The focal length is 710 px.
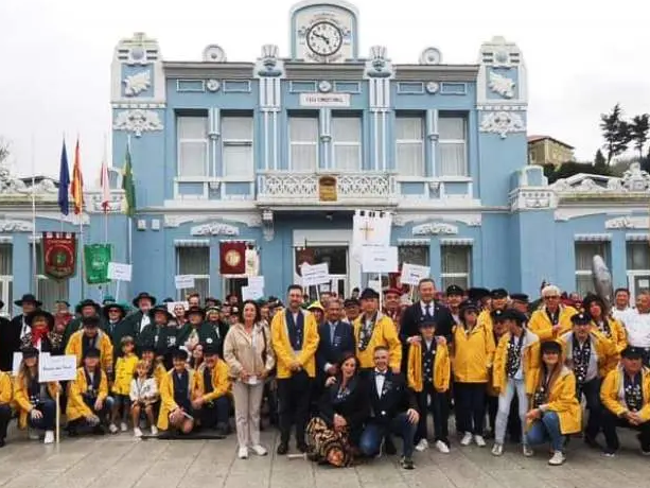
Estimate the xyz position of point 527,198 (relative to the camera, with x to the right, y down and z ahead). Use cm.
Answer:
(541, -121, 1857)

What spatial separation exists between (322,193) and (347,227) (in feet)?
4.40

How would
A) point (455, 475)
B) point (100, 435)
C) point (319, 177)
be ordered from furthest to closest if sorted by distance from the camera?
point (319, 177) > point (100, 435) > point (455, 475)

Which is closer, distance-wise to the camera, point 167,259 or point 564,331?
point 564,331

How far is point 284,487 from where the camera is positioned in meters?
6.64

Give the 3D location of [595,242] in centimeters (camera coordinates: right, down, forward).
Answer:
(751, -4, 1918)

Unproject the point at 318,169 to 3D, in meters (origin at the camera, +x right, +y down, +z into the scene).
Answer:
(-0.16, -2.02, 19.19)

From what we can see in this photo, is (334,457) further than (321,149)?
No

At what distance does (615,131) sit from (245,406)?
65150 mm

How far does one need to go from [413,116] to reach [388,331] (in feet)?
42.8

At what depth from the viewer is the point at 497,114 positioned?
19.6 meters

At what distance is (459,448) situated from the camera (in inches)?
321

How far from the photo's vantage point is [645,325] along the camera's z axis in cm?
865

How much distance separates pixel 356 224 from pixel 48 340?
5740 millimetres

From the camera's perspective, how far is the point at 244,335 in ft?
26.9

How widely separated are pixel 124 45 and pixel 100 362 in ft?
39.5

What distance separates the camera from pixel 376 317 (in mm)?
8263

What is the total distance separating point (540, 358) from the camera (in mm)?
7726

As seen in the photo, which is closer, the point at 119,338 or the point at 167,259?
the point at 119,338

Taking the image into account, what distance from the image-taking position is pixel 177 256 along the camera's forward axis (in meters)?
19.3

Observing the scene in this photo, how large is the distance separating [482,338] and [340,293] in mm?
10886

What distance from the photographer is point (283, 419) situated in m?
8.12

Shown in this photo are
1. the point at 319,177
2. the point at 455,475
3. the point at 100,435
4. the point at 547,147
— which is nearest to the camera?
the point at 455,475
